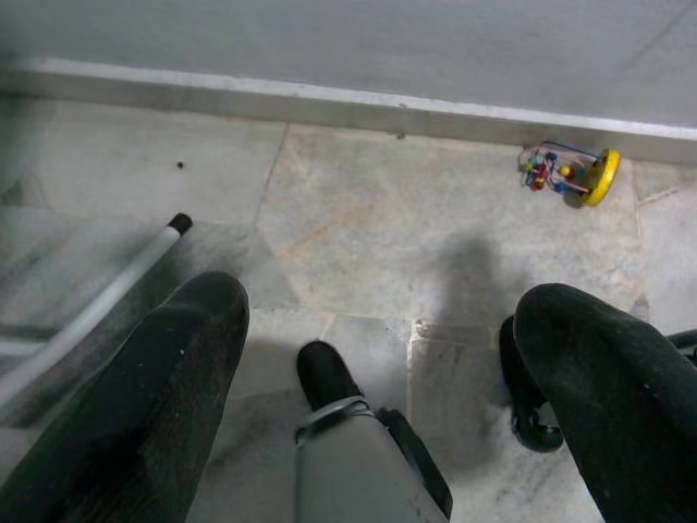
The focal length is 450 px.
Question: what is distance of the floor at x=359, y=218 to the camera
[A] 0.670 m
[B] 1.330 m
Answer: [A]

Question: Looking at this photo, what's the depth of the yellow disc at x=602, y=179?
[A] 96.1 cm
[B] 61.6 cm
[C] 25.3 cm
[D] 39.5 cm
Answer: [B]

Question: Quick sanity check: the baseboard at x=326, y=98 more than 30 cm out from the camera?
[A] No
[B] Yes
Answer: [B]

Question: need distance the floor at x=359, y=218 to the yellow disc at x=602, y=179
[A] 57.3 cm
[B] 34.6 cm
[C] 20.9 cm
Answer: [B]

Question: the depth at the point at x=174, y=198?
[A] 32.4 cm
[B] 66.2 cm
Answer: [B]

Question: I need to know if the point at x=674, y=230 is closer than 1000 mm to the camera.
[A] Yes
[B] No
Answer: [A]

